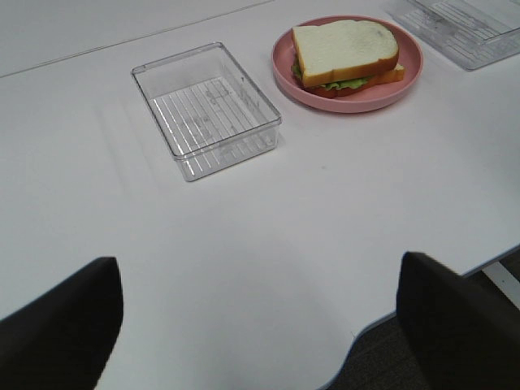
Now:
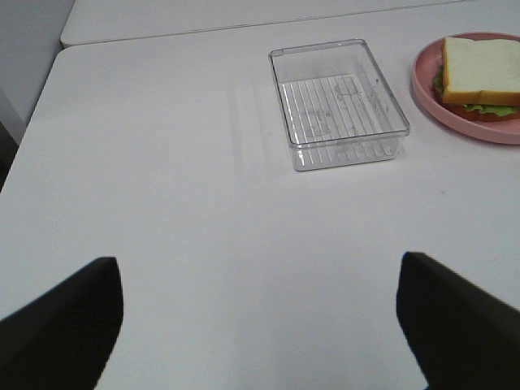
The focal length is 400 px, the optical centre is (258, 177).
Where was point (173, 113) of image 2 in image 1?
[41, 154]
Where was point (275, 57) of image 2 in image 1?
[138, 74]
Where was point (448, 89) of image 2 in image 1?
[306, 74]
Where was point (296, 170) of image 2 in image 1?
[187, 180]
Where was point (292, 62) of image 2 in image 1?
[158, 76]
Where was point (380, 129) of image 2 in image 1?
[257, 123]
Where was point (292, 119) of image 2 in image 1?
[172, 131]
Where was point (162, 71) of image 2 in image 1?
[17, 113]
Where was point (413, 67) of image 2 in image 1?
[272, 60]
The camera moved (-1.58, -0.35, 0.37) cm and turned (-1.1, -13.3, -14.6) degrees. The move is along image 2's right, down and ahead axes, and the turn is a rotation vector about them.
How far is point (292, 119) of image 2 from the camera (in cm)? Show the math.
Same point in image 1: (172, 131)
Lens distortion: small
Corrected for the turn = (172, 131) rotated by (1.1, 13.3, 14.6) degrees = (280, 116)
Parallax in x = 280 - 292 = -12 px
Pixels from centre = 280 - 258 = 22 px
Depth = (focal length * move right - pixels from centre * move ahead) / parallax = (400 * (-1.58) - 22 * 0.37) / (-12) = (-632 - 8.14) / (-12) = -640.14 / (-12) = 53.3 cm
